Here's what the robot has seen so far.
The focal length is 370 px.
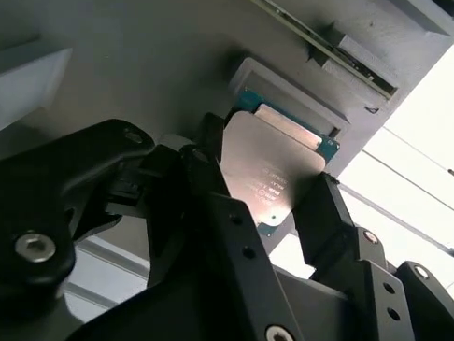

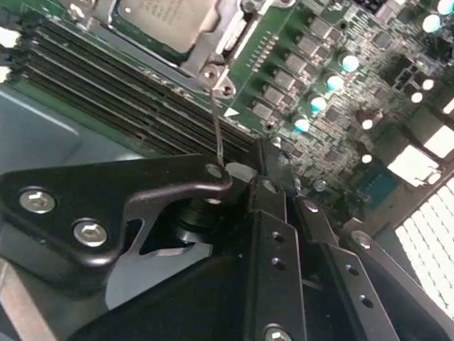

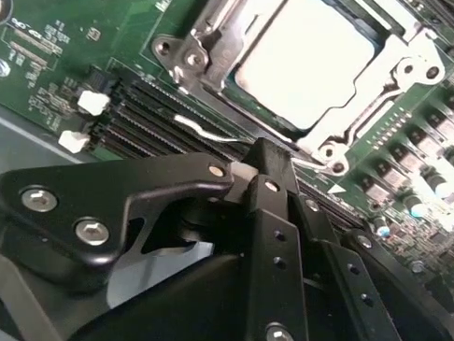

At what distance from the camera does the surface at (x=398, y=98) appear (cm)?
15.2 cm.
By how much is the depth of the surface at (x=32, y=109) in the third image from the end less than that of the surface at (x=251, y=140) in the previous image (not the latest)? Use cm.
5.1 cm.
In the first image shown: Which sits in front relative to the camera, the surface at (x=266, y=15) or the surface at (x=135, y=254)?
The surface at (x=266, y=15).
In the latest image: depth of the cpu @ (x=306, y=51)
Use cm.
14.1 cm.
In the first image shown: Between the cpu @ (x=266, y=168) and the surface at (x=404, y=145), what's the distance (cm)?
9.0 cm.
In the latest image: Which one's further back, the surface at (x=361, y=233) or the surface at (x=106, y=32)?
The surface at (x=106, y=32).
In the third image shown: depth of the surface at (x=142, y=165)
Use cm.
9.7 cm.
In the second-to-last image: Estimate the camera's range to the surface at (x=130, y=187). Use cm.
8.8 cm.
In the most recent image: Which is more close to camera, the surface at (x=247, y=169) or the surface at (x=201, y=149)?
The surface at (x=247, y=169).
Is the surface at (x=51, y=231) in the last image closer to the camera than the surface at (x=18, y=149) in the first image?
Yes.
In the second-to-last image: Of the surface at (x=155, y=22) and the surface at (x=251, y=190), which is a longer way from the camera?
The surface at (x=155, y=22).
